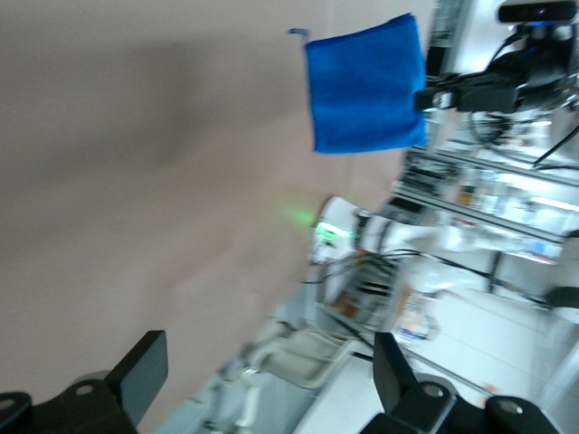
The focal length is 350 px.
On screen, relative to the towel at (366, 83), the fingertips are lower.
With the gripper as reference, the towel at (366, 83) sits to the right.
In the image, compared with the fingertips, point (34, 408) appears lower.
